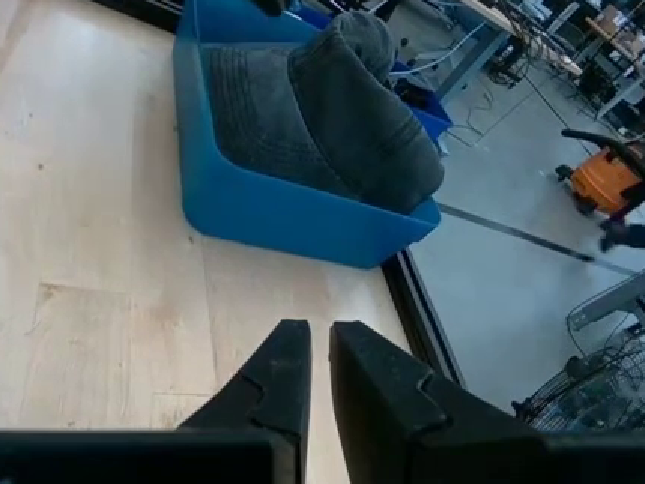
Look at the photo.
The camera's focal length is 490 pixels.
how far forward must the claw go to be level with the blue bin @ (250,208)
21.2 cm
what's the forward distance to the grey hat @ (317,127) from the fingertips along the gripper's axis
28.2 cm
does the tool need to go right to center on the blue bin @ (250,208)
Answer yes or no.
no
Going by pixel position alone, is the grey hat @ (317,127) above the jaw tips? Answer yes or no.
yes
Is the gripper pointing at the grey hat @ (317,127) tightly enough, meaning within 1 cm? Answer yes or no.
no
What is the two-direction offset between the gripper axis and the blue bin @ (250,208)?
left by 2.5 cm, down by 3.1 cm
